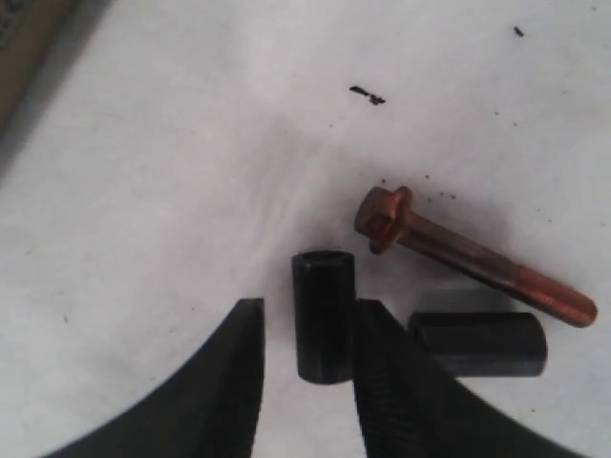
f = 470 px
What's the depth to the black sleeve located at (323,316)?
From the lens, the black sleeve located at (323,316) is about 12.1 cm away.

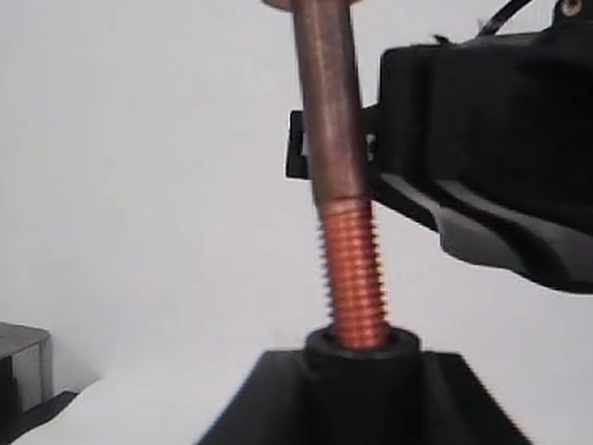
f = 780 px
What's the depth to the copper bolt located at (330,141)?
From the lens, the copper bolt located at (330,141) is about 10.7 cm away.

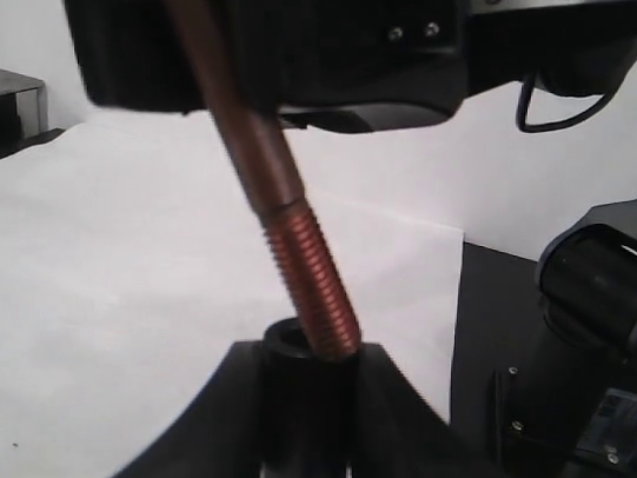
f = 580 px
What's the depth to pixel (125,17)?
From the lens, pixel (125,17) is about 10.0 cm away.

